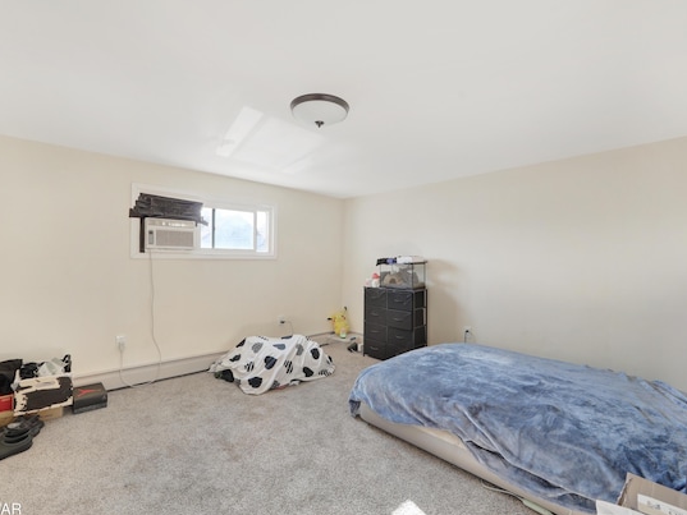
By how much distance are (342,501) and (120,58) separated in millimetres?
2667

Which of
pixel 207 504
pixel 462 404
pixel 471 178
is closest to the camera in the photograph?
pixel 207 504

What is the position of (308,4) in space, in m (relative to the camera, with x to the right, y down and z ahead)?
(-0.15, -1.07, 1.35)

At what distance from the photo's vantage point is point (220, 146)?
292cm

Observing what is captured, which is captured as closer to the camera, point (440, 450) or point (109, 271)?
point (440, 450)

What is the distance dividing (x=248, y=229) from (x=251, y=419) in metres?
2.49

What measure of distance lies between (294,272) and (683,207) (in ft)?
13.5

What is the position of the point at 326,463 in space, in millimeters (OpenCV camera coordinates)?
(-112, 1337, 2054)

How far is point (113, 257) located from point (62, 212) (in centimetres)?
57

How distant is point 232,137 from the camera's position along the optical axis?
8.93 feet

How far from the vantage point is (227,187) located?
158 inches

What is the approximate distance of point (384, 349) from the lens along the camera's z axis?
4236mm

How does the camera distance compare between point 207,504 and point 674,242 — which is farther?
point 674,242

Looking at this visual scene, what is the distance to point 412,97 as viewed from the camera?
2093 millimetres

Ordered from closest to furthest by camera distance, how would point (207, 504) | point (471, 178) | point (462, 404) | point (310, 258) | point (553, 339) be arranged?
1. point (207, 504)
2. point (462, 404)
3. point (553, 339)
4. point (471, 178)
5. point (310, 258)

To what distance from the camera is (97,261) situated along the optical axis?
3.10m

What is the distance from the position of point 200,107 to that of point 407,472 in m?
2.77

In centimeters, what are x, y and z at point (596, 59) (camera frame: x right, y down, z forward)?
(130, -102, 170)

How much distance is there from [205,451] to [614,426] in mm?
2471

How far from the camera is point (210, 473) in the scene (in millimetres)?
1926

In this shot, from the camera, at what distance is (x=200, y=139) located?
2770 mm

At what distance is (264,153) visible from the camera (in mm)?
3129

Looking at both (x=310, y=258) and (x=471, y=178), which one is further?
(x=310, y=258)
